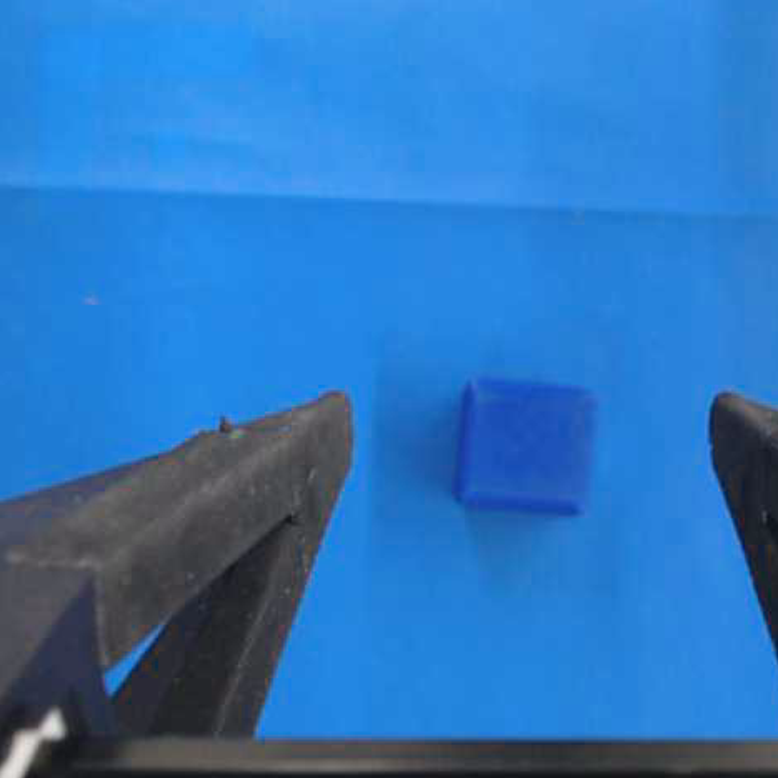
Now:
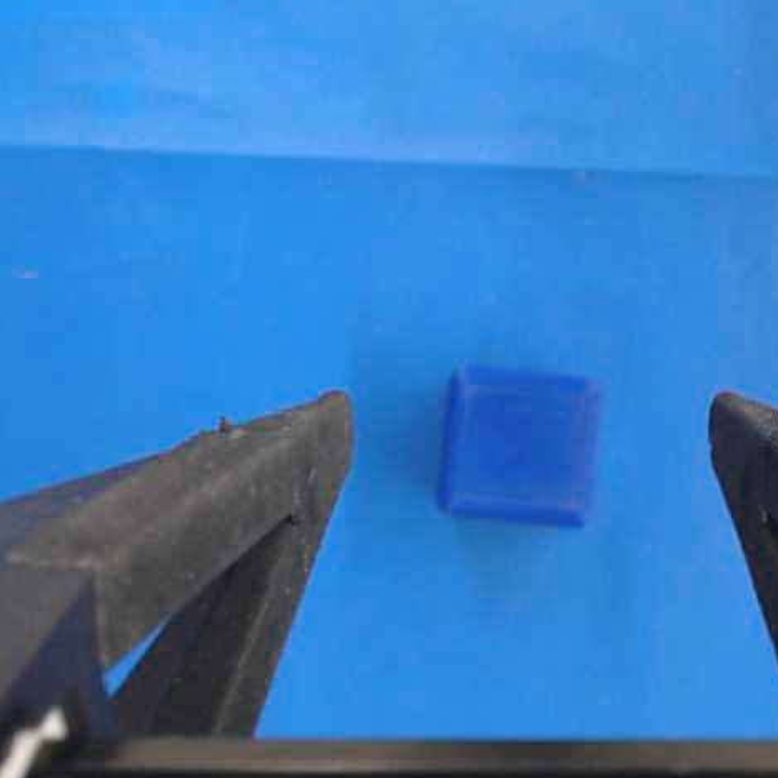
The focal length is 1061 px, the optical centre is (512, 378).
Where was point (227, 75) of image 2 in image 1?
[258, 124]
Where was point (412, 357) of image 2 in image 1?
[425, 375]
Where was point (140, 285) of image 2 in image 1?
[179, 311]
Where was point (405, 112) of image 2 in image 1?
[418, 157]
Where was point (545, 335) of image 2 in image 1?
[545, 355]
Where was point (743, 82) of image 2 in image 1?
[718, 132]
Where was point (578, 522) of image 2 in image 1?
[579, 515]
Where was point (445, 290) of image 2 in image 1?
[454, 315]
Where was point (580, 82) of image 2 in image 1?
[574, 131]
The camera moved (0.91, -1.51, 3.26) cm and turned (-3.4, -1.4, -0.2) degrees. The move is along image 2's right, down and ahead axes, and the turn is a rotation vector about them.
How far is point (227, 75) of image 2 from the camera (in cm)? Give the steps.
Match in image 1: (258, 124)
Lens distortion: small
Corrected for the turn = (258, 124) rotated by (3.4, 1.4, 0.2) degrees = (282, 57)
Shift in x = 282 - 227 = 55 px
Pixels from centre = 282 - 512 = -230 px
Depth = (focal length * move right - pixels from centre * move ahead) / shift = (1061 * 0.91 - (-230) * 3.26) / 55 = (965.51 - (-749.8)) / 55 = 1715.31 / 55 = 31.2 cm
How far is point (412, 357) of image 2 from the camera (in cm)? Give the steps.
Match in image 1: (425, 375)
Lens distortion: small
Corrected for the turn = (425, 375) rotated by (3.4, 1.4, 0.2) degrees = (451, 312)
Shift in y = 312 - 357 = -45 px
Pixels from centre = 312 - 378 = -66 px
Depth = (focal length * move down - pixels from centre * move ahead) / shift = (1061 * (-1.51) - (-66) * 3.26) / (-45) = (-1602.11 - (-215.16)) / (-45) = -1386.95 / (-45) = 30.8 cm
